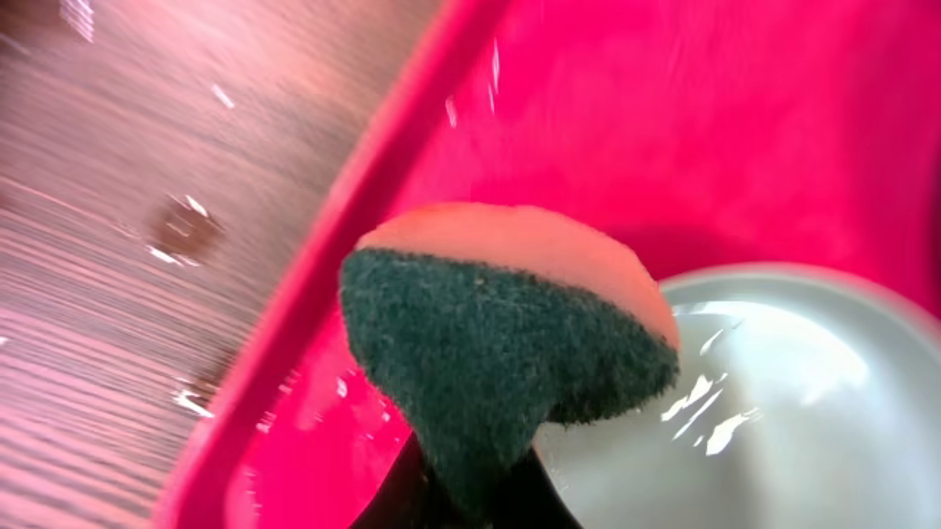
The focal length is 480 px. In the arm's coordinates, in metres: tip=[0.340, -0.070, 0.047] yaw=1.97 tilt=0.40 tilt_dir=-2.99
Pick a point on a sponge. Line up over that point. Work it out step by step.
Sponge: pixel (500, 338)
Where the gripper would land: (467, 434)
Offset right in the picture ≈ 0.002 m
Offset up in the picture ≈ 0.024 m
Picture right, in the arm's axes = (cos(yaw), sin(yaw)) = (cos(1.97), sin(1.97)) = (-0.389, 0.921)
Picture up, in the arm's axes = (-sin(yaw), cos(yaw)) = (-0.921, -0.389)
Move = offset right * picture right + offset up * picture up = 0.002 * (-0.389, 0.921) + 0.024 * (-0.921, -0.389) = (-0.023, -0.007) m
Goal = tip + move = (0.340, -0.070) + (-0.023, -0.007) = (0.317, -0.077) m
Length of the move = sqrt((-0.023)^2 + (-0.007)^2) = 0.024 m
Already lined up (within 0.02 m)? 0.024 >= 0.02, so no
